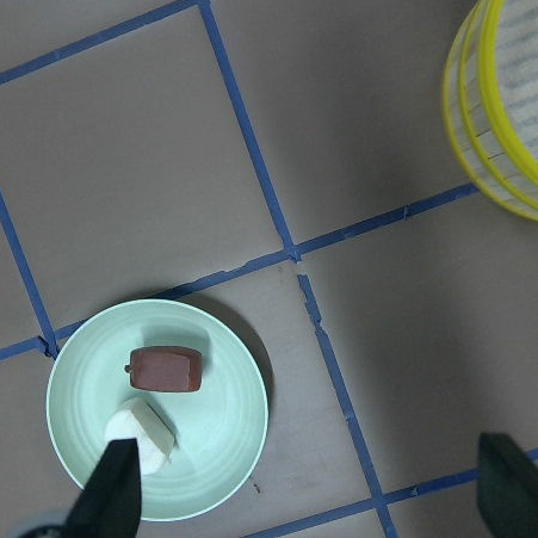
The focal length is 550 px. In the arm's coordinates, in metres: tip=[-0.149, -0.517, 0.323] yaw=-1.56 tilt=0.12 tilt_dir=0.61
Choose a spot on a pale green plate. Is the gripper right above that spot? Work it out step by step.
Pale green plate: pixel (217, 424)
Going straight down, the gripper lands at: (304, 311)
Offset right in the picture ≈ -0.080 m
Offset up in the picture ≈ -0.101 m
Picture right, in the arm's axes = (cos(yaw), sin(yaw)) = (cos(-1.56), sin(-1.56)) = (0.011, -1.000)
Picture up, in the arm's axes = (-sin(yaw), cos(yaw)) = (1.000, 0.011)
Move = offset right × picture right + offset up × picture up = -0.080 × (0.011, -1.000) + (-0.101) × (1.000, 0.011) = (-0.102, 0.079) m
Goal = tip + move = (-0.149, -0.517) + (-0.102, 0.079) = (-0.251, -0.438) m
Length of the move = √((-0.102)² + 0.079²) = 0.129 m
Lined up (within 0.02 m)? 0.129 ≥ 0.02, so no
